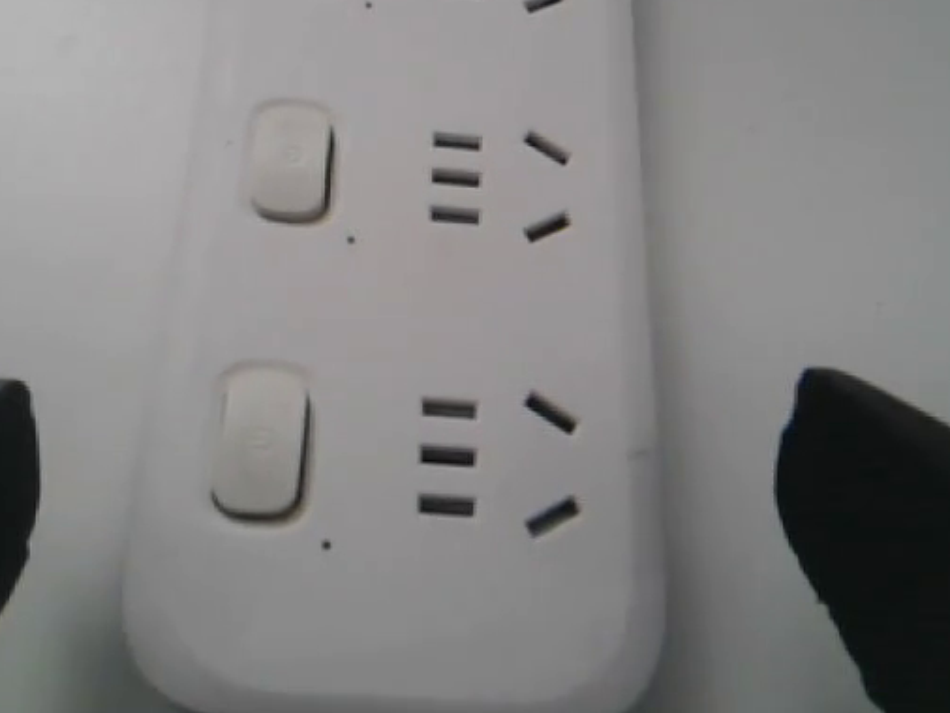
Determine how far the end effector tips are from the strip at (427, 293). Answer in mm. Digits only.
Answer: 25
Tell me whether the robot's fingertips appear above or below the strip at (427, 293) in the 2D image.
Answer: below
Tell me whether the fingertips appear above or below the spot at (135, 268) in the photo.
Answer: below
